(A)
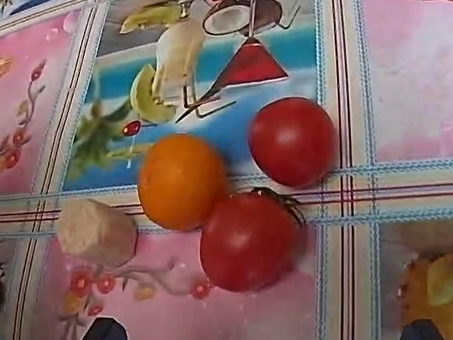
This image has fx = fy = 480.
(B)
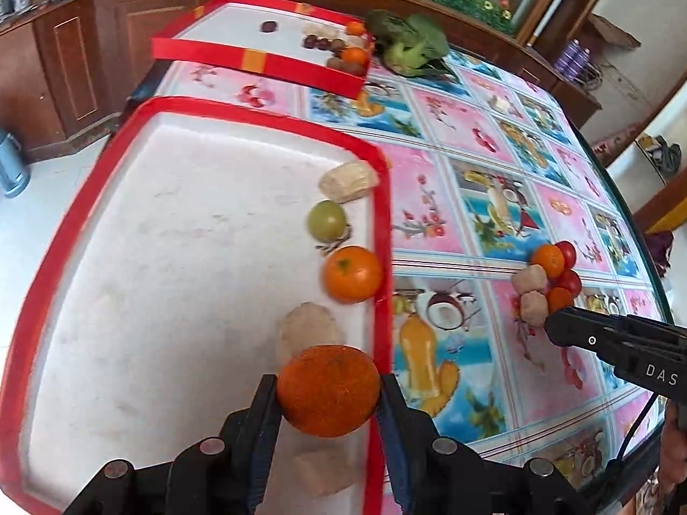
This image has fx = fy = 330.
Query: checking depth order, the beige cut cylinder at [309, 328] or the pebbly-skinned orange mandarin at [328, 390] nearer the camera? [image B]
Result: pebbly-skinned orange mandarin
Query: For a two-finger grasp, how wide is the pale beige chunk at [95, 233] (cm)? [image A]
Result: 2.3
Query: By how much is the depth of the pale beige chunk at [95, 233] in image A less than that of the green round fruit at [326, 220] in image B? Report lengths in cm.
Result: 4.4
